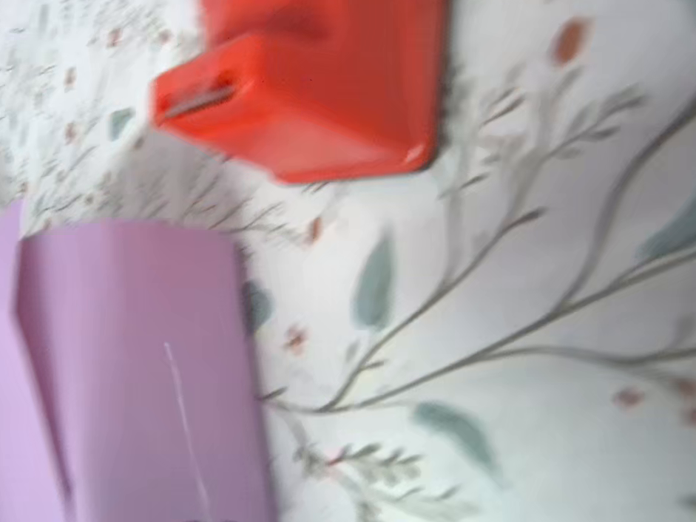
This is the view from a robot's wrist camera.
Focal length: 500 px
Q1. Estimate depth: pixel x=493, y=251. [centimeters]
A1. Estimated at 14.5 centimeters.

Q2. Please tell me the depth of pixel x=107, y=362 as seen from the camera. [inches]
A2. Its depth is about 5.6 inches.

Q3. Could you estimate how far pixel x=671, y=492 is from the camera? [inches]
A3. Maybe 4.8 inches.

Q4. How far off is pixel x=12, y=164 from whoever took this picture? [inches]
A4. Pixel x=12, y=164 sits about 16.3 inches away.

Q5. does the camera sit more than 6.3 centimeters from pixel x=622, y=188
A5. yes

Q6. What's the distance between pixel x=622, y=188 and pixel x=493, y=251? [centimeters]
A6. Around 2.9 centimeters, point to point.

